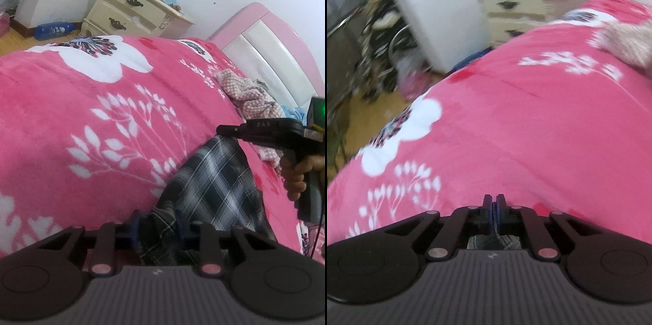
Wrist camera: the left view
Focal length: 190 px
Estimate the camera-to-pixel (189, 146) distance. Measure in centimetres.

approximately 27.8 cm

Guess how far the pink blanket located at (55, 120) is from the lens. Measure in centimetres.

approximately 15.5 cm

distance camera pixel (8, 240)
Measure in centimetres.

approximately 8.7 cm

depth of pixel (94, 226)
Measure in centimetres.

approximately 13.5 cm

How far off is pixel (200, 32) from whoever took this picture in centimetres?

approximately 110.1 cm

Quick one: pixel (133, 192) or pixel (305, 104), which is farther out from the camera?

pixel (305, 104)

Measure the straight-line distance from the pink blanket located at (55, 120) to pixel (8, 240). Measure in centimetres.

approximately 11.5 cm

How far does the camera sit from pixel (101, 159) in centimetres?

approximately 16.9 cm

